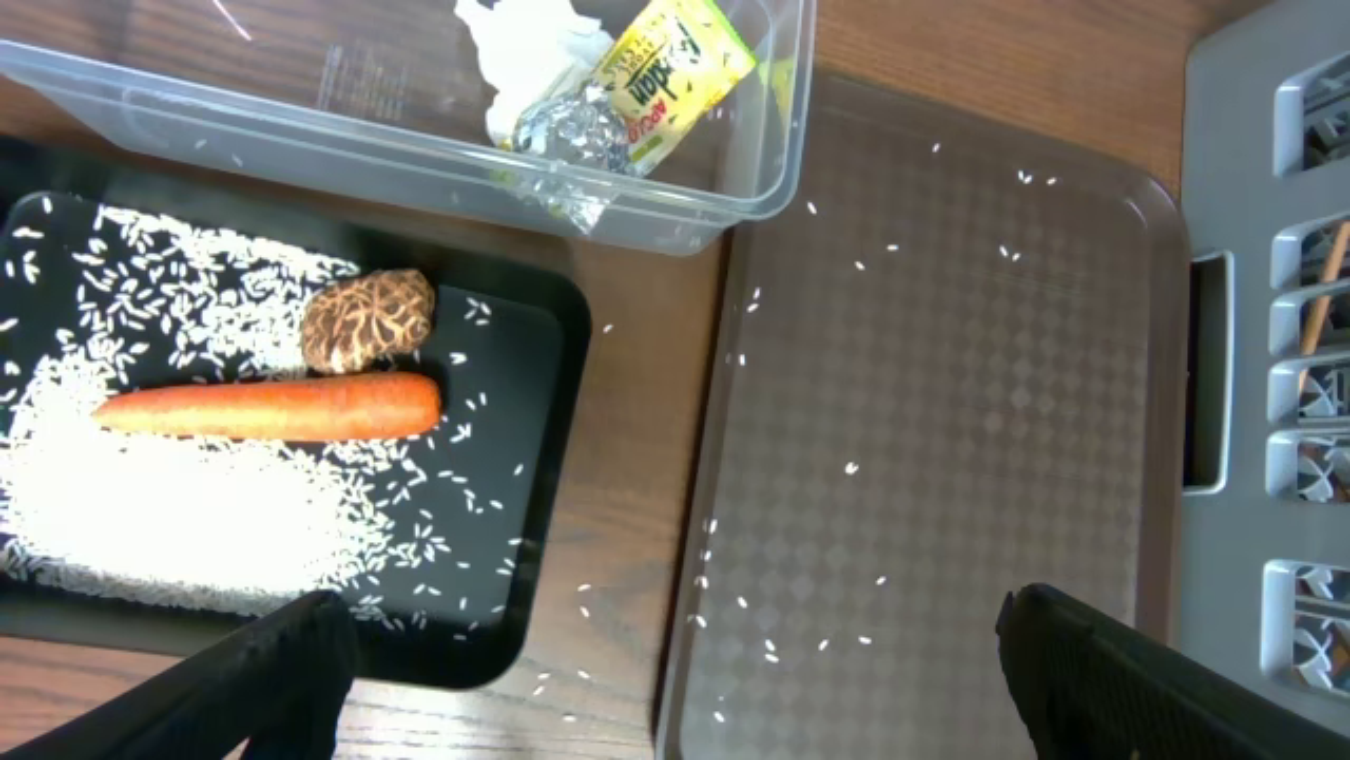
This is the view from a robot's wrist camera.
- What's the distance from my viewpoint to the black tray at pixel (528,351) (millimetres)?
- 340 millimetres
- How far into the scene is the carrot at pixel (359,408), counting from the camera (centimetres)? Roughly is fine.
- 30 centimetres
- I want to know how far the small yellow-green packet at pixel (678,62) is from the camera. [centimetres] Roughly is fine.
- 33 centimetres
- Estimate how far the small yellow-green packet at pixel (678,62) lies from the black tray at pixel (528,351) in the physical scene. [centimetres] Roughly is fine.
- 16 centimetres
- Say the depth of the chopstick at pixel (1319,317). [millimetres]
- 368 millimetres
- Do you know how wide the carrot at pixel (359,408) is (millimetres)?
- 24 millimetres
